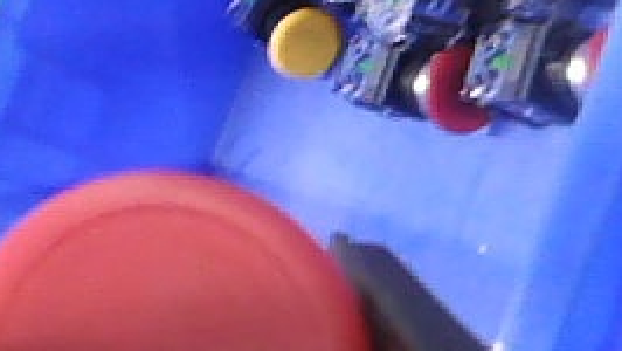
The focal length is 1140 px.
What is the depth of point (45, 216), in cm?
9.8
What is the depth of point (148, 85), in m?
0.651
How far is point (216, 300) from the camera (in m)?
0.093
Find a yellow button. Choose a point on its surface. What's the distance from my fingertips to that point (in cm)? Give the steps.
Where the fingertips would meet: pixel (155, 338), depth: about 11.7 cm
Yellow button: pixel (305, 45), depth: about 59.1 cm
Forward = object depth - fingertip depth = 59.1 - 11.7 = 47.4 cm
Right of the fingertips: about 8.0 cm
Down from the fingertips: about -2.2 cm
Distance = sqrt(forward^2 + right^2 + down^2) = sqrt(47.4^2 + 8.0^2 + (-2.2)^2) = 48.1 cm
